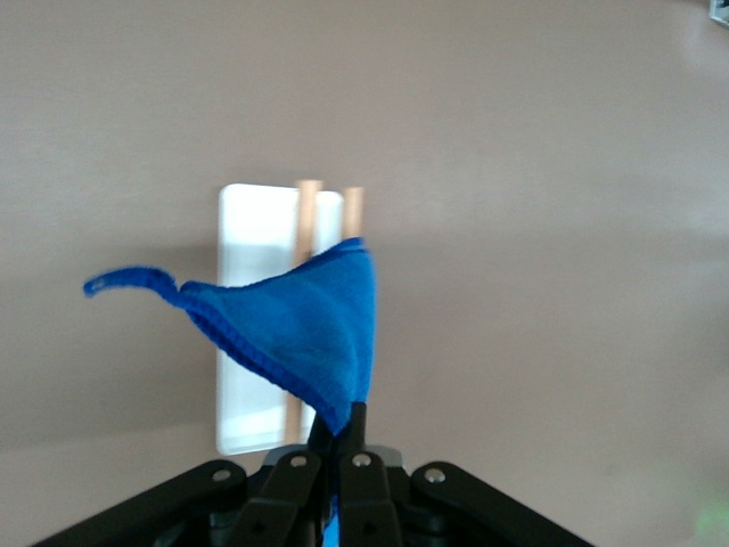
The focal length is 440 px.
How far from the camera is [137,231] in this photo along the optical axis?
348 millimetres

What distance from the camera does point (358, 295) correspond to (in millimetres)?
216

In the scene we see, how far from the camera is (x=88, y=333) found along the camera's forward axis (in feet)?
1.123

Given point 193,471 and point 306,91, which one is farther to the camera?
point 306,91

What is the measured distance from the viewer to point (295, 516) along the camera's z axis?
0.090m

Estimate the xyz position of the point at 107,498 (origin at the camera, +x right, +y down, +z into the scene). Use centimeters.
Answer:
(-21.5, 18.2, 36.2)

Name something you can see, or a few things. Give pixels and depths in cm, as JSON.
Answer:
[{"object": "rods", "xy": [309, 199], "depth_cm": 34.9}, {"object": "towel", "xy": [305, 331], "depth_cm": 16.1}]

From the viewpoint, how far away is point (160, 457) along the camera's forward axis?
1.231 feet

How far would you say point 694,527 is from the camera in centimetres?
74.9

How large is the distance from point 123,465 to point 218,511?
12.79 inches

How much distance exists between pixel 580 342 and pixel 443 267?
0.244 meters

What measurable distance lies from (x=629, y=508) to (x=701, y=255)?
1.317 feet

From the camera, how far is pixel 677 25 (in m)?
0.585

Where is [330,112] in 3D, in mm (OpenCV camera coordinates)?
(-34, -152, 402)

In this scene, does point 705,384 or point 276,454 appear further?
point 705,384

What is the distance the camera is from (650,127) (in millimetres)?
587

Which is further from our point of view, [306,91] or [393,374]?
[393,374]

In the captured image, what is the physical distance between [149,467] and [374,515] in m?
0.357
